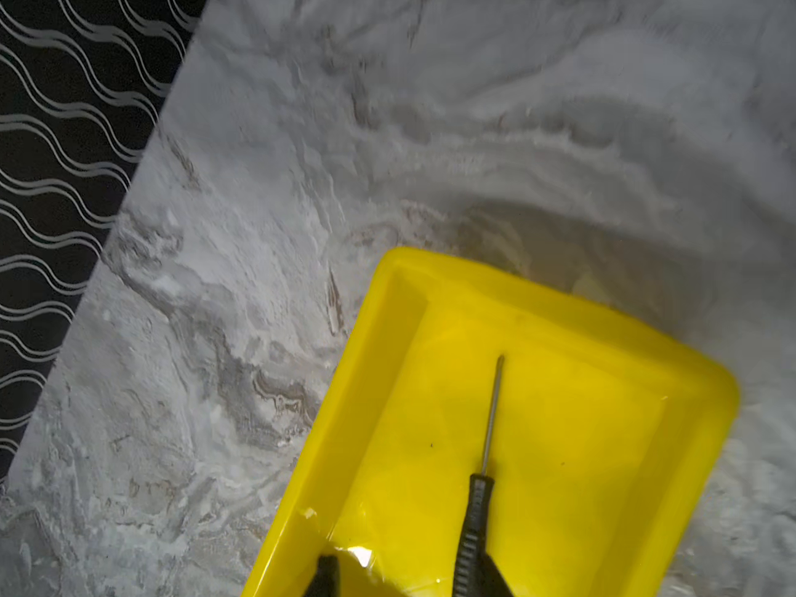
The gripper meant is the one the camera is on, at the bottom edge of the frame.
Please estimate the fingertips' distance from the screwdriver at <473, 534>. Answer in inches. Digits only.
7.0
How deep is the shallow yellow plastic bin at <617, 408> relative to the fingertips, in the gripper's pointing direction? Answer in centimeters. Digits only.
14.9
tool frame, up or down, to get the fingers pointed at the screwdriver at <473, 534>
down
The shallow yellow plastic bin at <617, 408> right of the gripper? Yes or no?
Yes.
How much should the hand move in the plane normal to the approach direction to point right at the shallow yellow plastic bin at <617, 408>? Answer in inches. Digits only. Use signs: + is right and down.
[4.9, 2.2]
